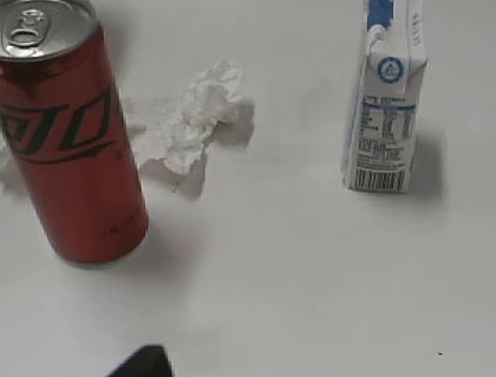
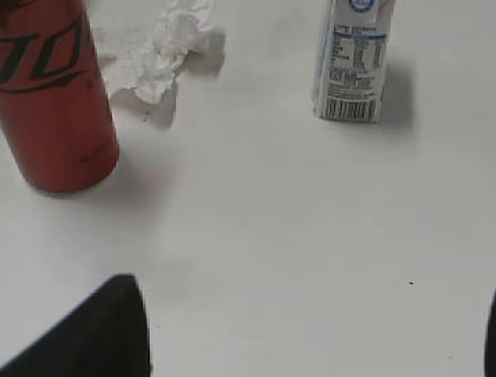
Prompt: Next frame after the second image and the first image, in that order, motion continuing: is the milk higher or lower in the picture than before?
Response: Lower

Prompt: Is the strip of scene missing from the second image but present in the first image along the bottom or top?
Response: Top

